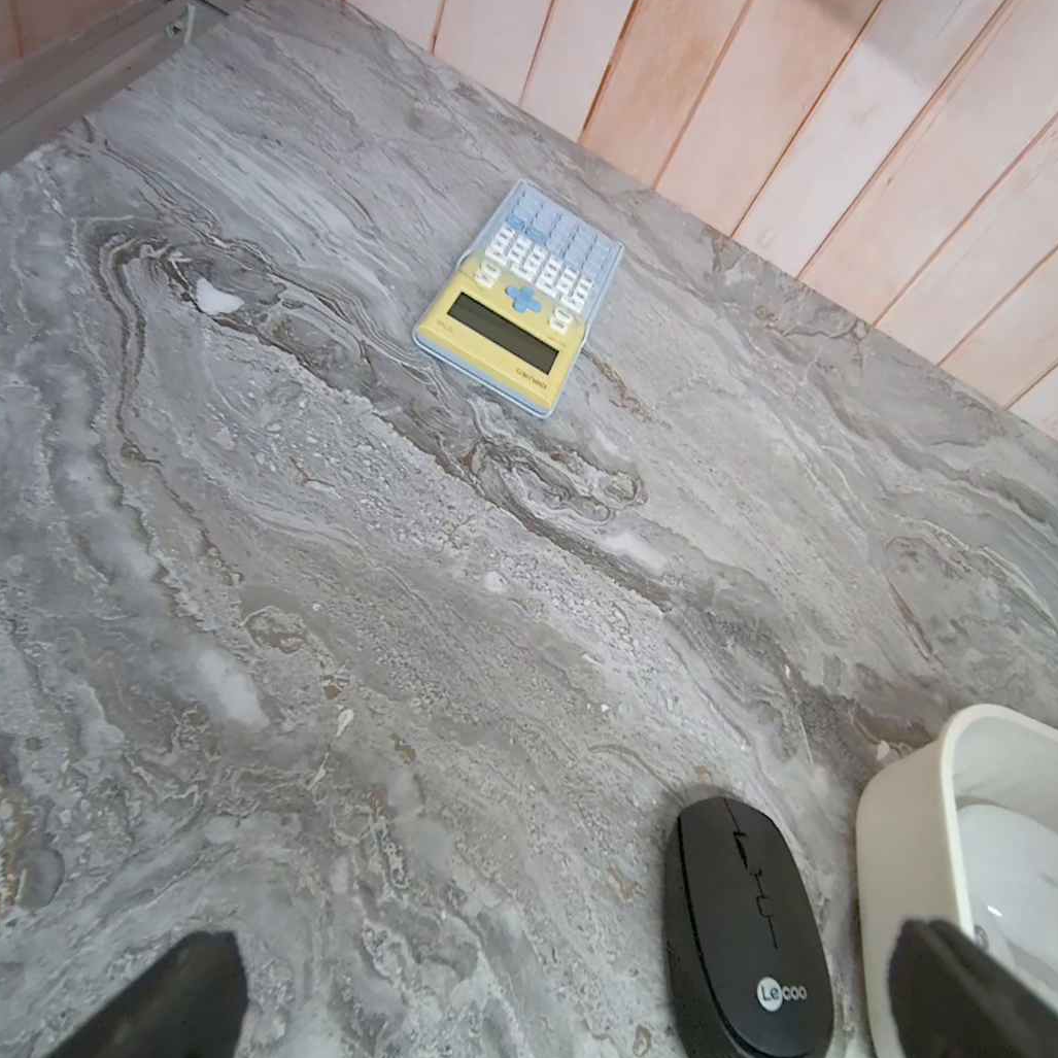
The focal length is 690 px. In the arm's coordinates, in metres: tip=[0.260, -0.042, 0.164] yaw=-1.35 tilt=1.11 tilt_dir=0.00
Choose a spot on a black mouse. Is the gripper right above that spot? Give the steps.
Black mouse: at (746, 952)
Spot straight below the gripper: (368, 1010)
Offset right in the picture ≈ 0.122 m
Offset up in the picture ≈ 0.016 m
Picture right, in the arm's axes = (cos(yaw), sin(yaw)) = (cos(-1.35), sin(-1.35)) = (0.219, -0.976)
Picture up, in the arm's axes = (-sin(yaw), cos(yaw)) = (0.976, 0.219)
Move = offset right × picture right + offset up × picture up = 0.122 × (0.219, -0.976) + 0.016 × (0.976, 0.219) = (0.042, -0.116) m
Goal = tip + move = (0.260, -0.042) + (0.042, -0.116) = (0.302, -0.158) m
Length of the move = √(0.042² + (-0.116)²) = 0.123 m
Lined up (within 0.02 m)? 0.123 ≥ 0.02, so no
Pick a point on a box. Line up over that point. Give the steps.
Box: at (900, 813)
Spot straight below the gripper: (368, 1010)
Offset right in the picture ≈ 0.203 m
Offset up in the picture ≈ 0.066 m
Picture right, in the arm's axes = (cos(yaw), sin(yaw)) = (cos(-1.35), sin(-1.35)) = (0.219, -0.976)
Picture up, in the arm's axes = (-sin(yaw), cos(yaw)) = (0.976, 0.219)
Move = offset right × picture right + offset up × picture up = 0.203 × (0.219, -0.976) + 0.066 × (0.976, 0.219) = (0.109, -0.184) m
Goal = tip + move = (0.260, -0.042) + (0.109, -0.184) = (0.369, -0.226) m
Length of the move = √(0.109² + (-0.184)²) = 0.214 m
Lined up already (within 0.02 m)? 0.214 ≥ 0.02, so no
